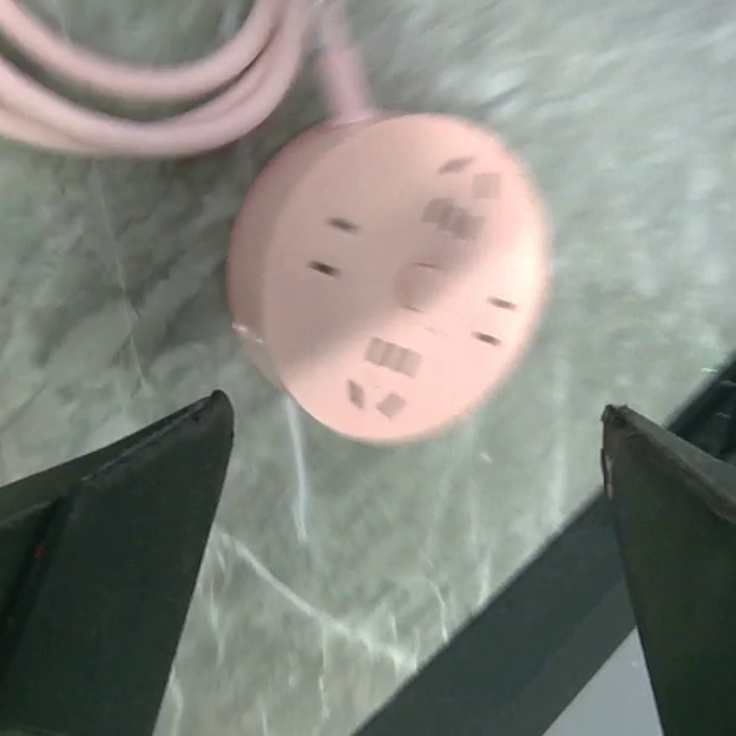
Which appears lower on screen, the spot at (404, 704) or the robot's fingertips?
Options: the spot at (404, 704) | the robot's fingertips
the spot at (404, 704)
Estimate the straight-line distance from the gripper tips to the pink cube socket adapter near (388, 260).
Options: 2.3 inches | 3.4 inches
2.3 inches
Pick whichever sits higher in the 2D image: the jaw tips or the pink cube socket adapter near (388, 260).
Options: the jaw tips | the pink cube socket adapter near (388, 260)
the pink cube socket adapter near (388, 260)
